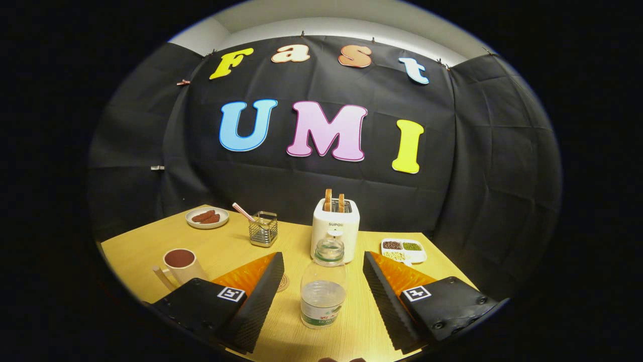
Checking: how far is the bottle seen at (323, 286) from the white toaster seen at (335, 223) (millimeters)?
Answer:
240 mm
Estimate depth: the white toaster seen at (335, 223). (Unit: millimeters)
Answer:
377 mm
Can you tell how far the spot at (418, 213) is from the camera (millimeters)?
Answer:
745 mm
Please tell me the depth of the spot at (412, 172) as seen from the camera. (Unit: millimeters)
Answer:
712 mm
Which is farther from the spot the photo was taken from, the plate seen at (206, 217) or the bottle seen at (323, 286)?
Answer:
the plate
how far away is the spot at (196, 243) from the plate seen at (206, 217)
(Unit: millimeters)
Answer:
201 mm
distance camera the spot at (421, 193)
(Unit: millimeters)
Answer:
729 mm
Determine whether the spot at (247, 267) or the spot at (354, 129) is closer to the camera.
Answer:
the spot at (247, 267)
